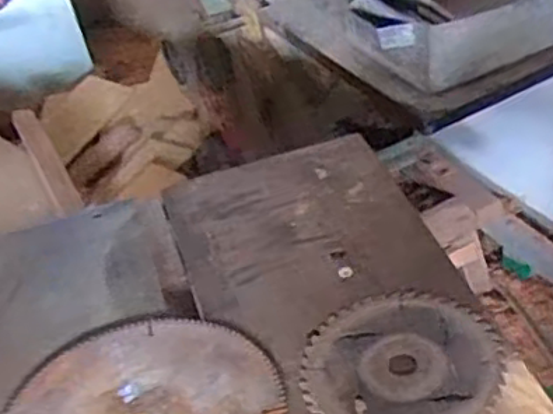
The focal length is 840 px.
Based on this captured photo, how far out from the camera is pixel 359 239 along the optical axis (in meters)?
0.844

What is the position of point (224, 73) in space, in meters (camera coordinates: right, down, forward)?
(-0.112, -0.293, 1.878)

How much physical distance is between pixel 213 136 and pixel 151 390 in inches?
49.15

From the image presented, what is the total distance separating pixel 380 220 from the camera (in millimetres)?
861

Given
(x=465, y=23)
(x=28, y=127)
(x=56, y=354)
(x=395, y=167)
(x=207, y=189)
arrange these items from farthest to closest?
1. (x=28, y=127)
2. (x=395, y=167)
3. (x=465, y=23)
4. (x=207, y=189)
5. (x=56, y=354)

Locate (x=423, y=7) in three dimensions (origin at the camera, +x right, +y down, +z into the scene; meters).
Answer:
(0.216, -0.292, 1.229)

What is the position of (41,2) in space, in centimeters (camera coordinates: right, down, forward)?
(-60.5, -52.9, 227.6)

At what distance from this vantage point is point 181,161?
2046 mm

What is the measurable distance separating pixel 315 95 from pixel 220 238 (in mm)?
585

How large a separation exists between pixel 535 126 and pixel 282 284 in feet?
2.691

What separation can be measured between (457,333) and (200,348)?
22.9 centimetres

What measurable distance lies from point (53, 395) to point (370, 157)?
0.429 metres

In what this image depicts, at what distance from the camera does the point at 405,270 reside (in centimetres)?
80.1

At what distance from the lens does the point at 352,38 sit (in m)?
1.320

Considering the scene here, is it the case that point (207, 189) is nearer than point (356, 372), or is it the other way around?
point (356, 372)

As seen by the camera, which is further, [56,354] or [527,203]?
[527,203]

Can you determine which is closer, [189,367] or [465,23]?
[189,367]

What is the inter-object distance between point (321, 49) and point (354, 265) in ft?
1.871

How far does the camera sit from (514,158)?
1.614 metres

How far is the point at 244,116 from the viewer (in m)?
1.922

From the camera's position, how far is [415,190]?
1.965 m

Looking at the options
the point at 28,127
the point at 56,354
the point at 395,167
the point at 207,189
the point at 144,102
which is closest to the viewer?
the point at 56,354

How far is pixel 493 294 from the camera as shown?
1.728 meters
